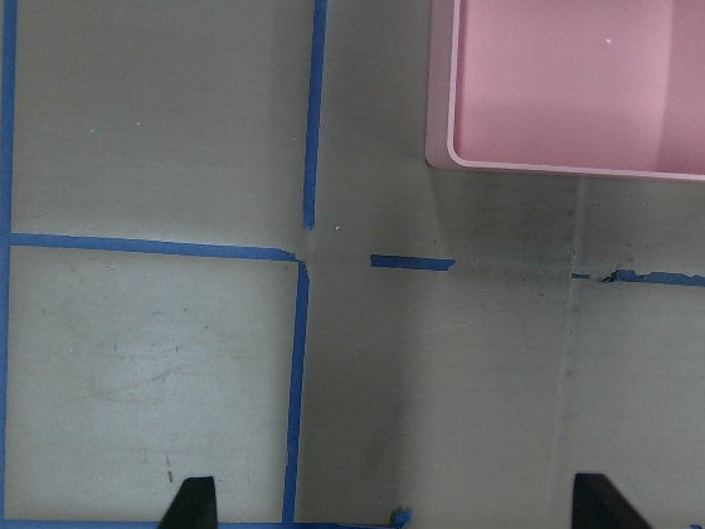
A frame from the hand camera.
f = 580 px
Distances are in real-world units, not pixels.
Can you measure the point at (18, 63) to the point at (570, 219)?

Approximately 47.3 cm.

Tell me if the point at (659, 374) is nearer to the camera than 37 cm. (Y/N)

N

Between the point at (569, 5) and the point at (659, 374), what's the distance?

Around 33.9 cm, point to point.

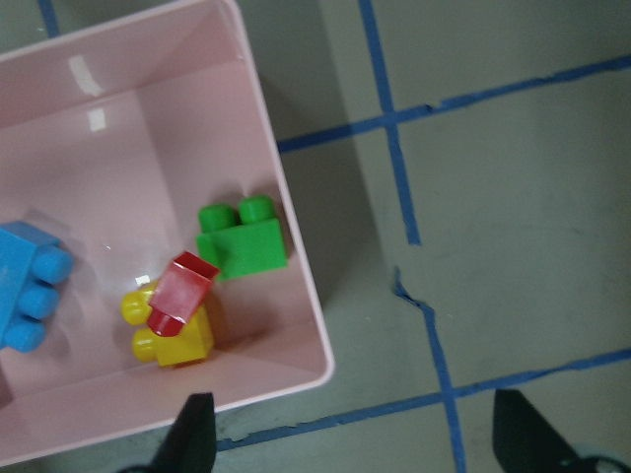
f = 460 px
Can you measure the point at (9, 402) to the point at (203, 55)?

Approximately 33.6 cm.

Tell me if the point at (1, 388) is nearer to the camera than 20 cm. (Y/N)

N

Between the point at (1, 388) and the point at (16, 151), what's the distance?

Around 20.4 cm, point to point.

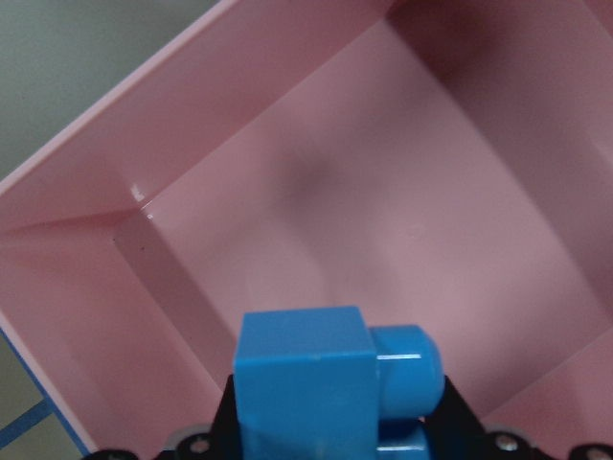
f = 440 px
Can you measure the point at (37, 258) to the point at (556, 127)?

Approximately 28.1 cm.

Tell me if the point at (224, 151) is nearer to the camera than 60 cm. (Y/N)

Y

Between the point at (48, 418) and the point at (459, 46), what's the distance?

Around 34.0 cm, point to point.

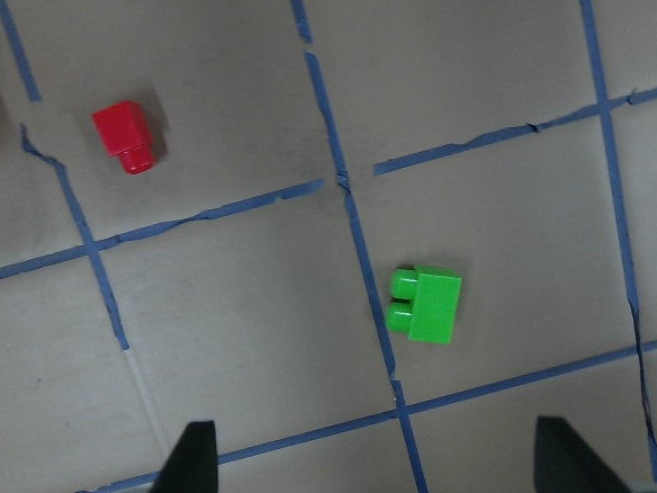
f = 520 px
Can you measure the point at (366, 186) to the point at (470, 379)?

Approximately 21.7 cm.

Tell me if the point at (156, 34) is nearer to the camera than 20 cm. (Y/N)

N

Between the point at (156, 34) and the point at (189, 306), what's the distance?

Around 24.2 cm, point to point.

